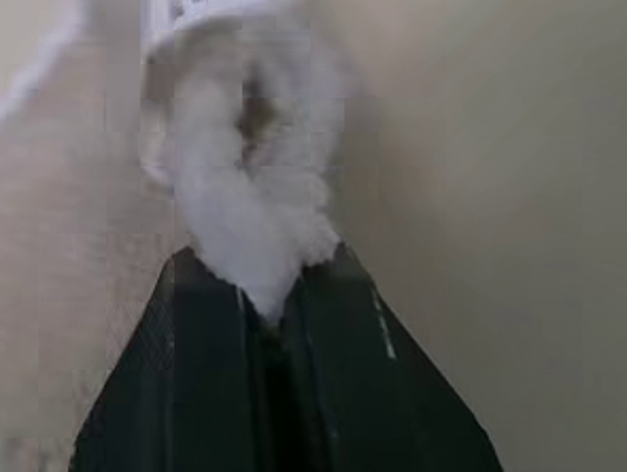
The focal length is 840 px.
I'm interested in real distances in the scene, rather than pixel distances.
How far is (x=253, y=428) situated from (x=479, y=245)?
0.050 metres

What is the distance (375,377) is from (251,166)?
29mm

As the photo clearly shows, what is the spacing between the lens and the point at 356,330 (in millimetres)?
71

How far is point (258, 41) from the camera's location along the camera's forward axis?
0.325 ft

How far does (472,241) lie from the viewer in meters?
0.106

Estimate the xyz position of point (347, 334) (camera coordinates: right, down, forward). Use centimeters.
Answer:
(0.3, 0.8, 7.0)

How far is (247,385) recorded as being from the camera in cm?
6.6

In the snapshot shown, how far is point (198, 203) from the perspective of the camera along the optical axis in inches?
3.13

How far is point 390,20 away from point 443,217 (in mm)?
33

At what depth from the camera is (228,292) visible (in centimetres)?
7.4

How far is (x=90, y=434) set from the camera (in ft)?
0.214

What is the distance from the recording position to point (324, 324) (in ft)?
0.232

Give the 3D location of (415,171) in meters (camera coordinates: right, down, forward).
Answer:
(0.013, -0.009, 0.113)

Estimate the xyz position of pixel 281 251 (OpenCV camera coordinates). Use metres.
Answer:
(-0.003, 0.001, 0.076)

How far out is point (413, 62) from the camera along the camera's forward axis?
11.9cm
